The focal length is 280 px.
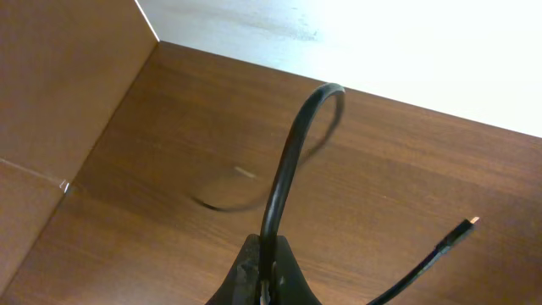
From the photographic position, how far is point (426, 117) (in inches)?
24.28

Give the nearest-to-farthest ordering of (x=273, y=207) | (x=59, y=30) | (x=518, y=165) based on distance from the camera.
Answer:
1. (x=273, y=207)
2. (x=59, y=30)
3. (x=518, y=165)

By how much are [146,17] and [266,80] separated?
0.328m

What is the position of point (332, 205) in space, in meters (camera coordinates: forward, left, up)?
(0.551, -0.120, -0.104)

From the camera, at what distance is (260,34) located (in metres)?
0.589

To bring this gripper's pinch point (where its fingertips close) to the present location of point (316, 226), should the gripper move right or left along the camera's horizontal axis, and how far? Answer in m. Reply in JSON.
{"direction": "right", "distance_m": 0.087}

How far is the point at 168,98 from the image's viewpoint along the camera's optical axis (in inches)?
25.96

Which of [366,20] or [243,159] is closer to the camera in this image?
[366,20]

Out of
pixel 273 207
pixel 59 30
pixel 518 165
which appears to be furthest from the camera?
pixel 518 165

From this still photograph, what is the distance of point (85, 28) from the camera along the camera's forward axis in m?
0.516

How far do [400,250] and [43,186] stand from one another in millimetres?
693

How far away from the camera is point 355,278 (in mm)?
498

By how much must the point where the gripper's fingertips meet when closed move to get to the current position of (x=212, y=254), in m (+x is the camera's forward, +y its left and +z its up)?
(0.427, 0.112, -0.159)

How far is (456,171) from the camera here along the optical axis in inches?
22.35

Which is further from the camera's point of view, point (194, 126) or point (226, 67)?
point (226, 67)

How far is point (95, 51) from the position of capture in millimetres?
550

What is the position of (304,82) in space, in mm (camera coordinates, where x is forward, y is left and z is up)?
(664, -78, 171)

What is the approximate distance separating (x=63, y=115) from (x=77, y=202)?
0.180 meters

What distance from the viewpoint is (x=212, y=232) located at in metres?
0.538

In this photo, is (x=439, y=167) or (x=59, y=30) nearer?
(x=59, y=30)

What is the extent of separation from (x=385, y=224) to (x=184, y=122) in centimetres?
48.3

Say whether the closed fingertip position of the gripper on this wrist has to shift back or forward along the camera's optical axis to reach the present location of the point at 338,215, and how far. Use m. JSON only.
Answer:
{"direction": "forward", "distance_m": 0.447}

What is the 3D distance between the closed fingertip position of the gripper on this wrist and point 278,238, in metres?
0.009

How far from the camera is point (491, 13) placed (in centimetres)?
39.3

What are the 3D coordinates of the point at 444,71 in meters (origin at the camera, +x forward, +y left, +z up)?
(0.515, -0.325, 0.155)

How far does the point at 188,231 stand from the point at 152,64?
437 millimetres

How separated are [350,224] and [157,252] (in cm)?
37.7
